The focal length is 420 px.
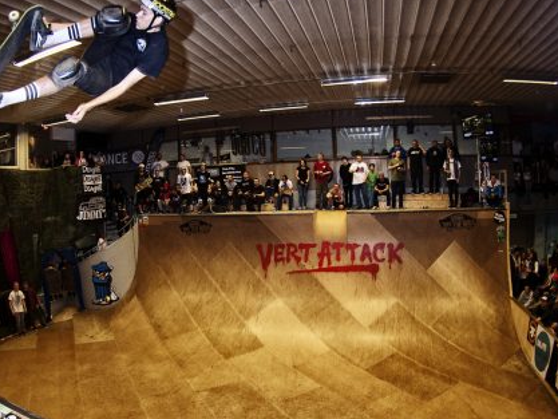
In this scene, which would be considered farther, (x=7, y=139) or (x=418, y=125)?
(x=418, y=125)

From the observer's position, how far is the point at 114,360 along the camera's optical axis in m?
8.40

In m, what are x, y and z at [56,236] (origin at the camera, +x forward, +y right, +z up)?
(13.42, -7.31, -0.88)

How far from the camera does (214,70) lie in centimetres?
918

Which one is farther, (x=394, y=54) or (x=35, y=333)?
(x=35, y=333)

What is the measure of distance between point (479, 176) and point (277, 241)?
5.76 metres

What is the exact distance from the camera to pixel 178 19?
21.0ft

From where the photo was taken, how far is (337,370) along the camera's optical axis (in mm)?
7635

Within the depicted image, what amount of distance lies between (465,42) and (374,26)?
84.3 inches

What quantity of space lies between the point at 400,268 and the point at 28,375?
8.15 m

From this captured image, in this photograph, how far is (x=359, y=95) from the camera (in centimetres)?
1286

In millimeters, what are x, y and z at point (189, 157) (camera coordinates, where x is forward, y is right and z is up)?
(16976, -3660, 2111)

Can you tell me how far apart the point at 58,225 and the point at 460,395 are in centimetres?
1233

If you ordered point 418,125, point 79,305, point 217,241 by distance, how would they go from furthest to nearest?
1. point 418,125
2. point 79,305
3. point 217,241

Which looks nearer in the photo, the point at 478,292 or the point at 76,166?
the point at 478,292

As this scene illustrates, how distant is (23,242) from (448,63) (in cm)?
1269

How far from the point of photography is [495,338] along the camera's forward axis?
8.31 m

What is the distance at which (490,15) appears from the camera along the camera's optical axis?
7.12 metres

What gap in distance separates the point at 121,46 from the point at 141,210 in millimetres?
9844

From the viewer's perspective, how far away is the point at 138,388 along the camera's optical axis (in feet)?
23.6

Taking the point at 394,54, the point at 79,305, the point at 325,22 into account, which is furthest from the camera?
the point at 79,305

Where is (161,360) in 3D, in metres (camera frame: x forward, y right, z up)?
(8.19, -2.34, -3.00)

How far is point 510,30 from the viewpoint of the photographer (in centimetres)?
772
